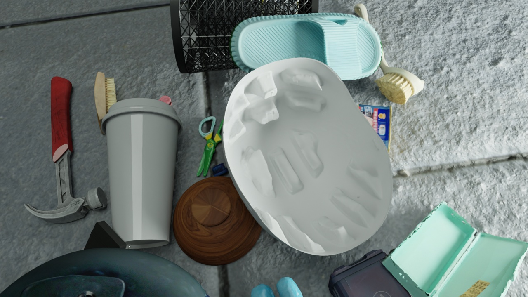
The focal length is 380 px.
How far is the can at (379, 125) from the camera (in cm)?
65.5
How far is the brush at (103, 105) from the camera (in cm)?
72.7
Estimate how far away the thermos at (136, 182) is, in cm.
61.1
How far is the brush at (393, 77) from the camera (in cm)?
74.9
